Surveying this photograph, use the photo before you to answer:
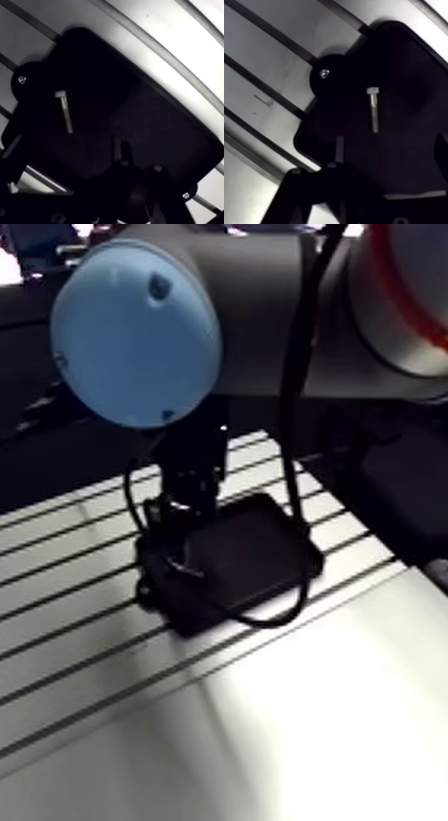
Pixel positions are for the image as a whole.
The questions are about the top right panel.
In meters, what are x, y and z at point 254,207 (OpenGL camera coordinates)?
(-0.103, -0.118, -0.277)

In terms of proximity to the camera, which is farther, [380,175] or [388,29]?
[380,175]

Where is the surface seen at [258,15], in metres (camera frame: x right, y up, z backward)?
(-0.071, 0.088, -0.203)

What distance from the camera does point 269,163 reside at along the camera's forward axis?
0.862 ft

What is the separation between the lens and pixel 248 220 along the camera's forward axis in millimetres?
289

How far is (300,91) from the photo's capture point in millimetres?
226

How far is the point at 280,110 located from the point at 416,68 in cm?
13.4

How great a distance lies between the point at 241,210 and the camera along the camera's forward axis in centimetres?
28.2

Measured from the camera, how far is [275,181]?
25.8cm

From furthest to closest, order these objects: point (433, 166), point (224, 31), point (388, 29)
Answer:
point (433, 166) → point (224, 31) → point (388, 29)

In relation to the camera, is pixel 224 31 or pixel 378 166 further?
pixel 378 166

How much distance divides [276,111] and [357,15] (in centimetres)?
11.9

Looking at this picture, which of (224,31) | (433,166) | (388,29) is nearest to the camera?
(388,29)

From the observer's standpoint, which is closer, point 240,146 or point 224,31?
point 224,31

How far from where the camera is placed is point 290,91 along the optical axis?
22.7 centimetres

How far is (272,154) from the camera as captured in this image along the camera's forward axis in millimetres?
258

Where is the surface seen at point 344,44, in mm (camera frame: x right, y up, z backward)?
(7, 59, -207)

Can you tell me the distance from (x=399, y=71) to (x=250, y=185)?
20.5 centimetres

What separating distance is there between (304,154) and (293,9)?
0.440 feet

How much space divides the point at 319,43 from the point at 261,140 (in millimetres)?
121

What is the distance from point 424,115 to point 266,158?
17.3 cm

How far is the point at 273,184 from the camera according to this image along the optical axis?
0.26 meters

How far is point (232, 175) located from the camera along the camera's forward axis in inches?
10.22
